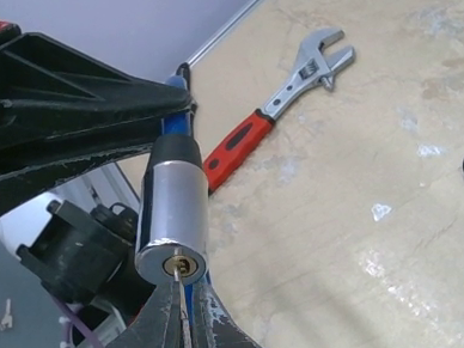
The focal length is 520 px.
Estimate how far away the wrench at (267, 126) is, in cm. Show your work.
Real size ~ 22.4 cm
Edge pixels: (216, 189), (343, 34)
Apparent size = sqrt((343 - 216)**2 + (189 - 34)**2) = 200 px
Distance = focal length * real size / apparent size = 520 * 22.4 / 200 = 58.2 cm
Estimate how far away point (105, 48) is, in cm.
69.4
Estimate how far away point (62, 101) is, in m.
0.21
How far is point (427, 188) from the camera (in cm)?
45.0
